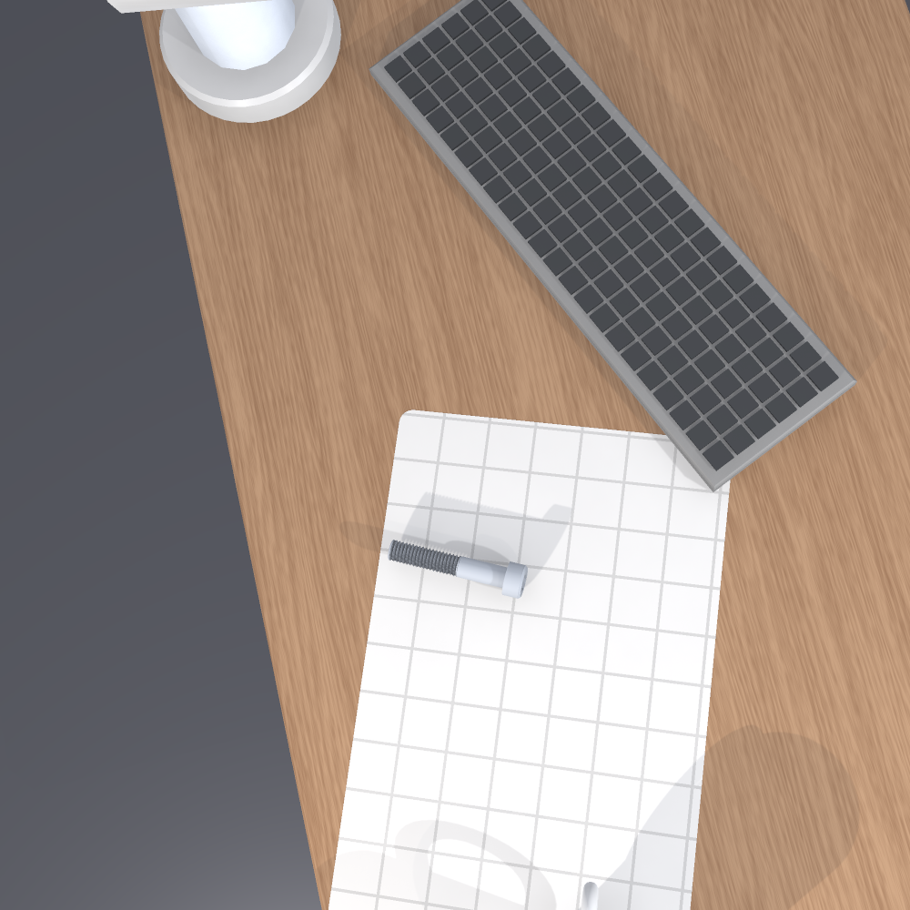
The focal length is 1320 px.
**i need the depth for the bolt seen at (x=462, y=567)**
948 millimetres or so.

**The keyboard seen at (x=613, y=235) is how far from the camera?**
It's roughly 994 millimetres from the lens.

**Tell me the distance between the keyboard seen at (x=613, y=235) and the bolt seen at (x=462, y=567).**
I'd say 276 millimetres.

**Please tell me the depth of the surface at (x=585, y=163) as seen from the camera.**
Depth: 1006 millimetres.

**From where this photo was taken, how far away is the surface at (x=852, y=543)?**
About 936 millimetres from the camera.

